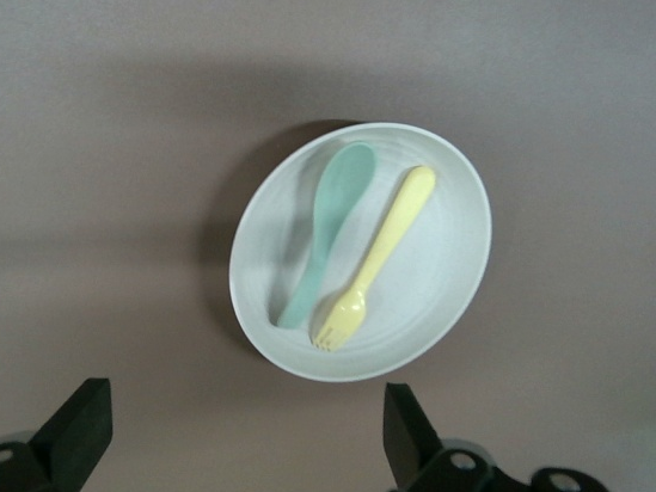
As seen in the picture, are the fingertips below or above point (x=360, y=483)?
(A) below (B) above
(B) above
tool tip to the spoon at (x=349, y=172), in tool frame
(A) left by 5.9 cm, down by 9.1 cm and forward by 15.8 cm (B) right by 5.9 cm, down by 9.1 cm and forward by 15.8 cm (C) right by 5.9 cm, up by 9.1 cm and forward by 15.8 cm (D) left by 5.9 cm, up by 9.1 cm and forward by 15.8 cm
(C) right by 5.9 cm, up by 9.1 cm and forward by 15.8 cm
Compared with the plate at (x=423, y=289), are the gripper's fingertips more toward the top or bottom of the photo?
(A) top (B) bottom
(B) bottom
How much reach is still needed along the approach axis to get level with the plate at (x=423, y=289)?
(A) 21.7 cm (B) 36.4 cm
(A) 21.7 cm
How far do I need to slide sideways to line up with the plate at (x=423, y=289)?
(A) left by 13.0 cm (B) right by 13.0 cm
(B) right by 13.0 cm
